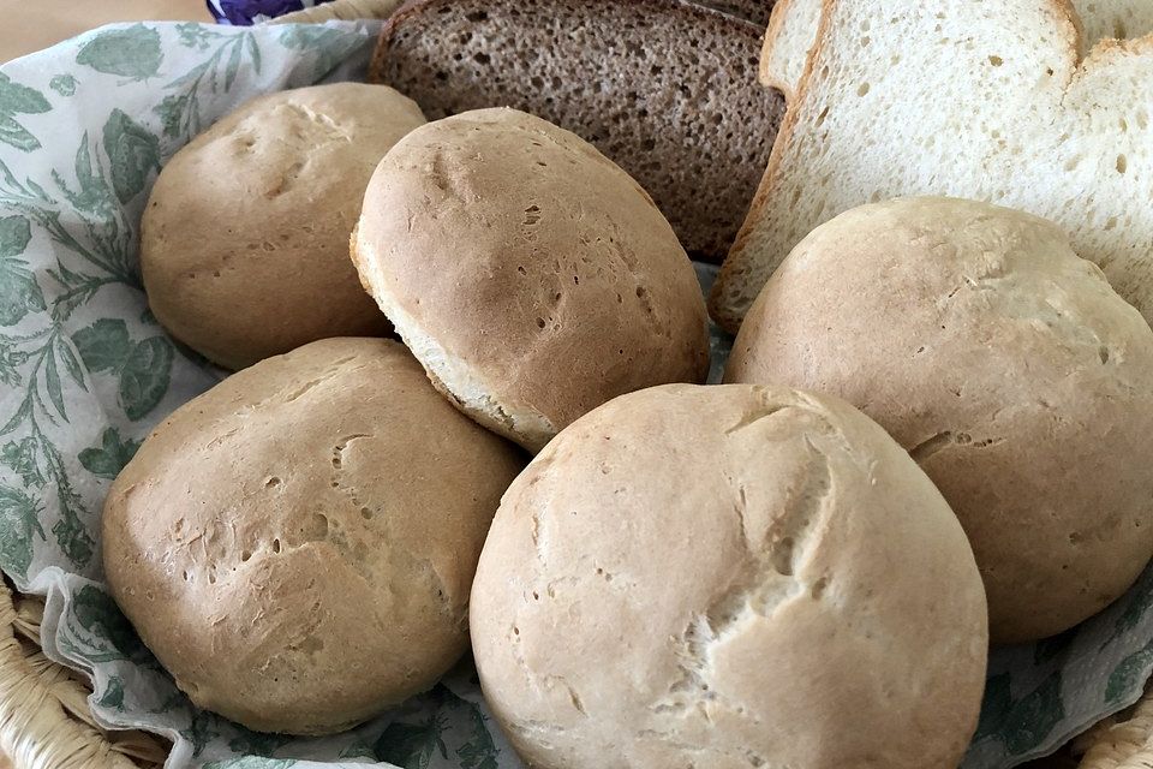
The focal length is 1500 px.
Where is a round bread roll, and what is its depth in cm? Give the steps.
Location: (305, 537)
Endpoints: (168, 667), (449, 407)
Span in pixels = sqrt((449 - 168)^2 + (667 - 407)^2) = 383 px
Physical span: about 9.0 cm
Depth = focal length * physical span / span in pixels = 1500 * 9.0 / 383 = 35.2 cm
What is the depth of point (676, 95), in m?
0.469
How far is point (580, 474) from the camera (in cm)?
32.0
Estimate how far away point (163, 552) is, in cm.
35.2
